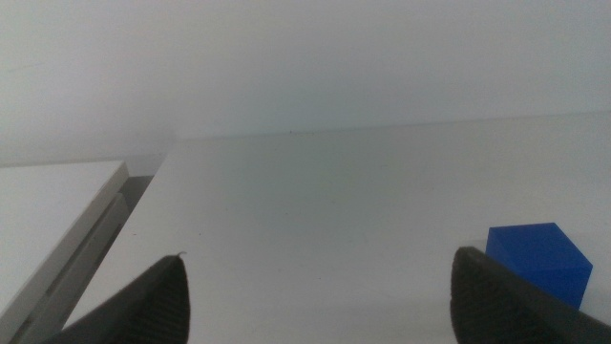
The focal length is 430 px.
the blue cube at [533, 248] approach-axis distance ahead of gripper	15.5 cm
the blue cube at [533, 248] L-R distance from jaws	right: 15.2 cm
